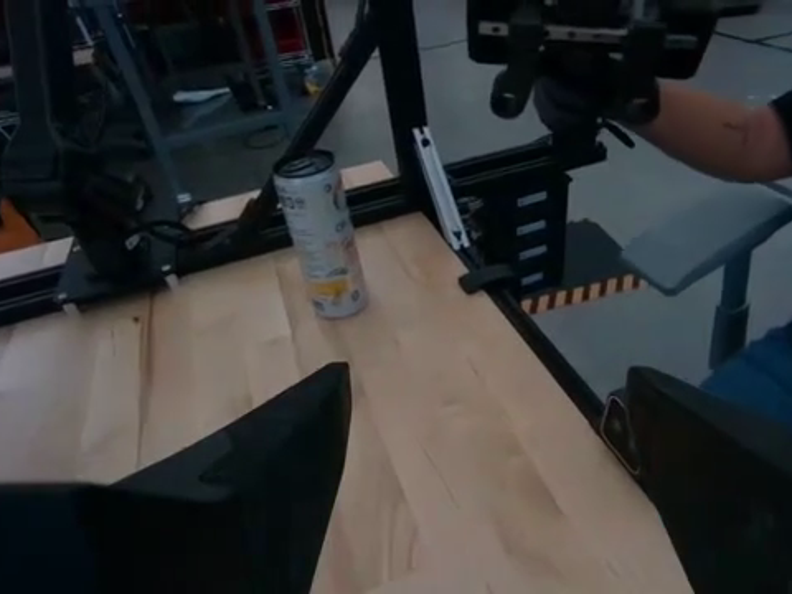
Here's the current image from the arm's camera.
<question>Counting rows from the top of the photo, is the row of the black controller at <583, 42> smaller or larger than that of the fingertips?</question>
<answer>Smaller</answer>
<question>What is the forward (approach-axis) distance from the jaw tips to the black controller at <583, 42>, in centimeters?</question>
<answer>30.3cm</answer>
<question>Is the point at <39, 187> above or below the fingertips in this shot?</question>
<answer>Above</answer>
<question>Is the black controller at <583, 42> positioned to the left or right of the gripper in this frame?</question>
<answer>Right</answer>
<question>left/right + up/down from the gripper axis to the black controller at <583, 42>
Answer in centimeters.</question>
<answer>Right: 7.6cm; up: 9.8cm</answer>
